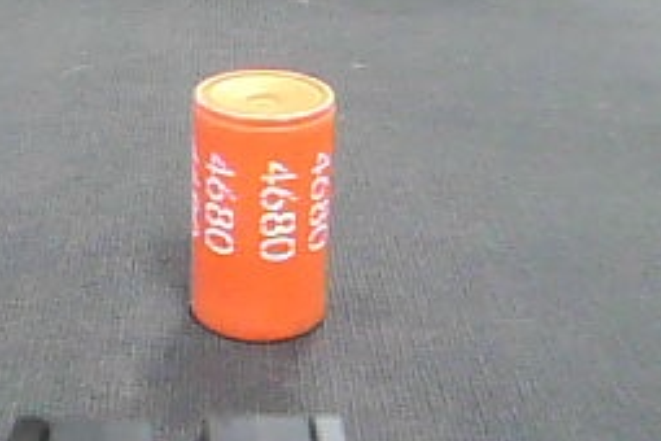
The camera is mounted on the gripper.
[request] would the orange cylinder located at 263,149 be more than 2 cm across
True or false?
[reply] True.
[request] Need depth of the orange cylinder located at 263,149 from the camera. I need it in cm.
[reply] 39.5 cm.
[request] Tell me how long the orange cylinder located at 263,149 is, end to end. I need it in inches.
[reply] 3.5 in.
